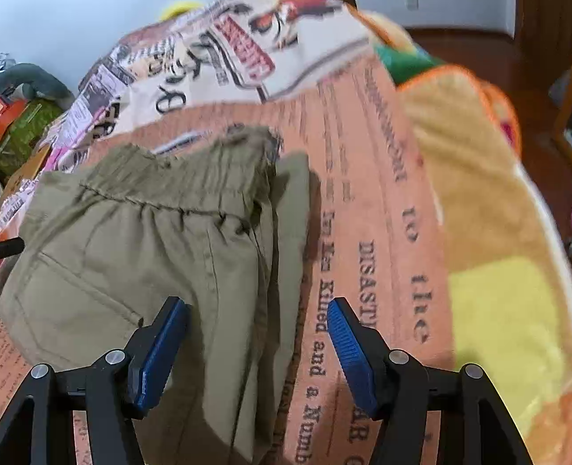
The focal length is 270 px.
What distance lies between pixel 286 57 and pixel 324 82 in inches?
3.48

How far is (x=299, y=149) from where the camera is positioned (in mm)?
218

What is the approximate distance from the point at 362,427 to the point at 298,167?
0.499 ft

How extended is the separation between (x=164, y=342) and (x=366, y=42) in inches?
13.07

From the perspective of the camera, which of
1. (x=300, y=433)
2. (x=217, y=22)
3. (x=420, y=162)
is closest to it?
(x=300, y=433)

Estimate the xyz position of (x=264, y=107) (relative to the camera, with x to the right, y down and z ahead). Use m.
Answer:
(-0.021, -0.136, 0.276)

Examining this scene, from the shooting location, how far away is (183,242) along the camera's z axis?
0.456 ft

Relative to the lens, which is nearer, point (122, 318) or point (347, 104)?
point (122, 318)

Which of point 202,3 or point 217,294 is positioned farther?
point 202,3

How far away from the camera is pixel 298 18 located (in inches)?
11.92

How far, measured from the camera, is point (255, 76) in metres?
0.31

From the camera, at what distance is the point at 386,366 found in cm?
7.4

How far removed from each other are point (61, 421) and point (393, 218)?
0.19 meters

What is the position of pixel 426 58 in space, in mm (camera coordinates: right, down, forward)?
(152, -178, 216)

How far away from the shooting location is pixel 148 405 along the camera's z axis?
59mm

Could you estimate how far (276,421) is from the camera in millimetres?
107

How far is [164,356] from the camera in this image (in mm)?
80

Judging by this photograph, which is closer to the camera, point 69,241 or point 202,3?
point 69,241

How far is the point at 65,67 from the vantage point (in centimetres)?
102.2

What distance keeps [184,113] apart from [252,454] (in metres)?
0.32

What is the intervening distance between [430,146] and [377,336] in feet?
0.51

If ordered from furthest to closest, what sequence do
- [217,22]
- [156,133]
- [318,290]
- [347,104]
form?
[217,22] > [156,133] > [347,104] > [318,290]

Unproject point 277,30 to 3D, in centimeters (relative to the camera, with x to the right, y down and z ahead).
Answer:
(-0.4, -30.3, 33.1)
